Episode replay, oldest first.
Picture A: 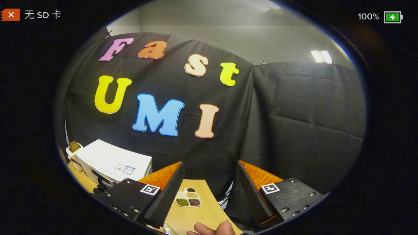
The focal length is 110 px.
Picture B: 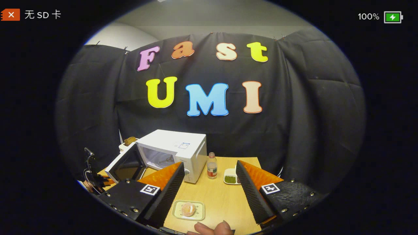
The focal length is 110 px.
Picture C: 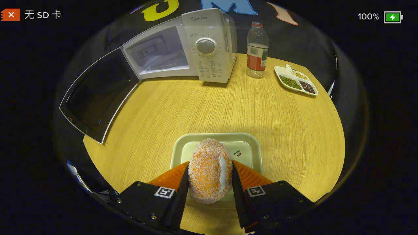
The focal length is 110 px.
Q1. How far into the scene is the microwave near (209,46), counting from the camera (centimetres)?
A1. 16.2 centimetres.

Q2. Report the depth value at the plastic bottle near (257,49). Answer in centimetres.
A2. 18.9 centimetres or so.

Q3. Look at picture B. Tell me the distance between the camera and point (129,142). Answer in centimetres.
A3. The depth is 61.2 centimetres.

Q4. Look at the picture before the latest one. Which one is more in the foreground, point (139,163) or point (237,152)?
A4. Point (139,163) sits closer.

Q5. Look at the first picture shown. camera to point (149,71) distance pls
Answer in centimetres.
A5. The camera is 52.6 centimetres from point (149,71).

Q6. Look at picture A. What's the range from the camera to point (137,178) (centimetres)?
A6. Close to 27.6 centimetres.

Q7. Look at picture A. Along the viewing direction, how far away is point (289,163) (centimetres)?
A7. Estimated at 46.3 centimetres.

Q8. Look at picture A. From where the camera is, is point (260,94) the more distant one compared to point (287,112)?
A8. yes

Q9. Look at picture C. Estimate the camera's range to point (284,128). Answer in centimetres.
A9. Depth: 17.7 centimetres.

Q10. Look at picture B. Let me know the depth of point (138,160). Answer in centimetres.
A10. Roughly 51.5 centimetres.

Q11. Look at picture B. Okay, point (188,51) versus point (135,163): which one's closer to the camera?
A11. Pretty sure it's point (135,163).

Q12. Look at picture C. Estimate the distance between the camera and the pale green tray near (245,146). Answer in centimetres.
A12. Around 17.2 centimetres.

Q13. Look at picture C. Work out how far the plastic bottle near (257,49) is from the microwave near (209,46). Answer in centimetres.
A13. It's about 13.3 centimetres.

